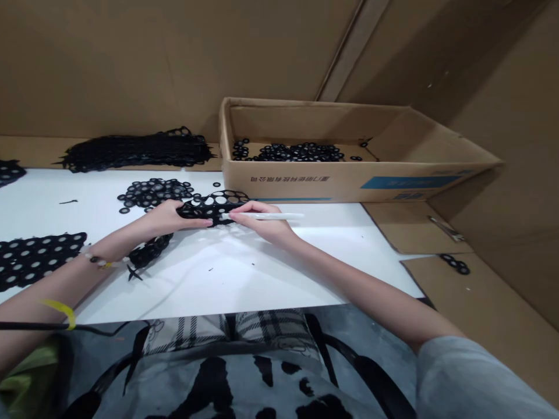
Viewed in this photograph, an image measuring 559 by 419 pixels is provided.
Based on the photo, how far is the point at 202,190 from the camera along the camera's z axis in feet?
1.313

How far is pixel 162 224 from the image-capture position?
23.6 cm

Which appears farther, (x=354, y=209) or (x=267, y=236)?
(x=354, y=209)

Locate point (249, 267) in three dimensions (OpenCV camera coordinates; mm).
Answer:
(-51, 131, 306)

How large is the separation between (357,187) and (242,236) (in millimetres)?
261

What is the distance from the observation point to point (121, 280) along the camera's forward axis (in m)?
0.235

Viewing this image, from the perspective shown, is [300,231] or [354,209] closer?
[300,231]

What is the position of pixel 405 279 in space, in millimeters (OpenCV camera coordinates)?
(215, 163, 371)

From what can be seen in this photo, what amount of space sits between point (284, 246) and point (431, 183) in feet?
1.163

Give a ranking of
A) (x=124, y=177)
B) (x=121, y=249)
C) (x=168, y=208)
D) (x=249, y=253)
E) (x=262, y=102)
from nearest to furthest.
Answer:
(x=121, y=249) < (x=168, y=208) < (x=249, y=253) < (x=124, y=177) < (x=262, y=102)

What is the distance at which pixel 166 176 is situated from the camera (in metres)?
0.396

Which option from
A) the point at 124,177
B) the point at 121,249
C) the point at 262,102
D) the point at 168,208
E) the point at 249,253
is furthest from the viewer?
the point at 262,102

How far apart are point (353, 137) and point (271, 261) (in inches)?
21.86

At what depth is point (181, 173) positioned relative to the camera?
0.416 m

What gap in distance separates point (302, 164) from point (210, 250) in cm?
25.1

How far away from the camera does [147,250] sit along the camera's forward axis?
271mm

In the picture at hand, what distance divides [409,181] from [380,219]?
115mm

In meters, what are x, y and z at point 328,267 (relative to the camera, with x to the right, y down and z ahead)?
(0.069, 0.112, 0.285)

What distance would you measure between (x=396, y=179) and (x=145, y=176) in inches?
20.96

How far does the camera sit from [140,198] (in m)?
0.328

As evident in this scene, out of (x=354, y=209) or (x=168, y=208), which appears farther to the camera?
(x=354, y=209)

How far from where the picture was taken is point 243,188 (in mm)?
333

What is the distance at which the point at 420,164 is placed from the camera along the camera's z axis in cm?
36.4
